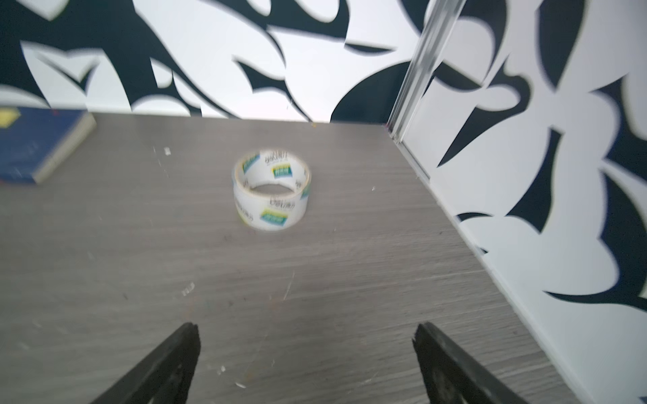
Work out how far left or right the blue book is from the claw.

344 millimeters left

Quick one: in the hand's frame, is the blue book up or down from the tool line, and how far?

31 millimeters up

Does the TCP fall short of the blue book after 100 millimeters along its heading?

yep

